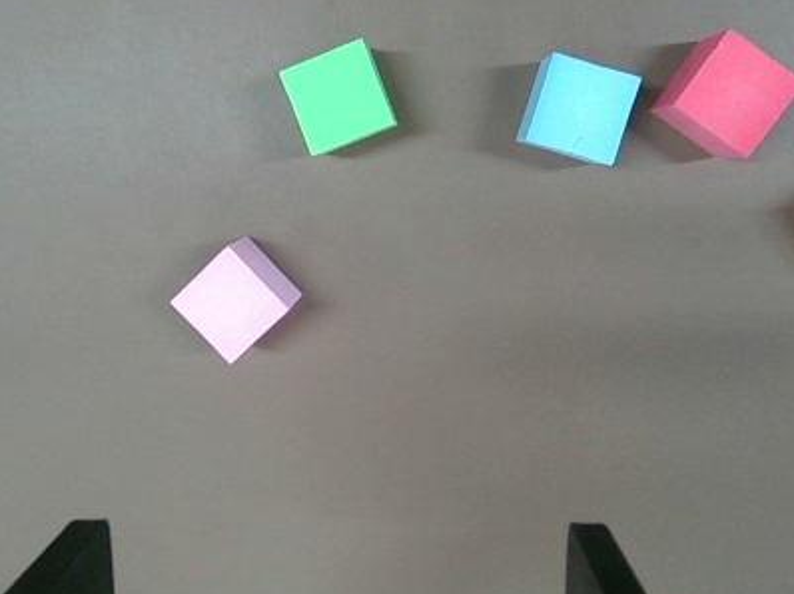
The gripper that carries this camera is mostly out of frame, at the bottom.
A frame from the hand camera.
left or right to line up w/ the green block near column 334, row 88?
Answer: Horizontally, the green block near column 334, row 88 is offset from the gripper to the left.
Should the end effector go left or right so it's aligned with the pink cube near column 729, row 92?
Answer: Relative to my fingers, the pink cube near column 729, row 92 is on my right.
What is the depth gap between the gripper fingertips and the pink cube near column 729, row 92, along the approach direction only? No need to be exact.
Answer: Depth-wise, along the approach, the pink cube near column 729, row 92 lies in front of the fingers by 351 mm.
